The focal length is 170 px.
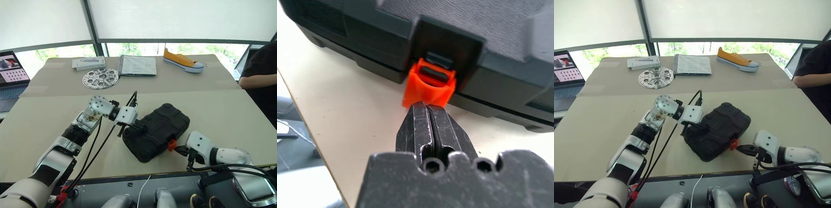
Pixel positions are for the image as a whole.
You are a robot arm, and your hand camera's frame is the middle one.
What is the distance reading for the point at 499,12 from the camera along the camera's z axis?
0.085 meters

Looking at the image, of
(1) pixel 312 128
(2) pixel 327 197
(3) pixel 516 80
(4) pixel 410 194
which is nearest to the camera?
(4) pixel 410 194

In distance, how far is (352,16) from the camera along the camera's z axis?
7.9 centimetres

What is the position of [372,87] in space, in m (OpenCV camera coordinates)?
(-0.033, -0.012, 0.136)

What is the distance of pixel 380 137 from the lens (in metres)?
0.123

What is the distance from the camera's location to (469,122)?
5.14 inches

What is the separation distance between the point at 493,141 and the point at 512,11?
87 millimetres

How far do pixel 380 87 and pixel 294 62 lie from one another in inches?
2.89

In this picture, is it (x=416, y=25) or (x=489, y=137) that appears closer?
(x=416, y=25)

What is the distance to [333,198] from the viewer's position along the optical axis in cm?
27.1

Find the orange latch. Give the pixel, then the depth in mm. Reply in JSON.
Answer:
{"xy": [429, 84], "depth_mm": 93}

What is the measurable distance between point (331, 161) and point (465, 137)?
3.69 inches

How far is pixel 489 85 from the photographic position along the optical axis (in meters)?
0.087

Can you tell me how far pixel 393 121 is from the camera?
12.8 cm

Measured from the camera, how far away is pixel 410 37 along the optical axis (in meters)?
0.080

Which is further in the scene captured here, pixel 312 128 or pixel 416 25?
pixel 312 128

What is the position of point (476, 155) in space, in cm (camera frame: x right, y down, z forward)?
(2.2, 1.9, 6.1)

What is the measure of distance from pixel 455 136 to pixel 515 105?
0.168ft
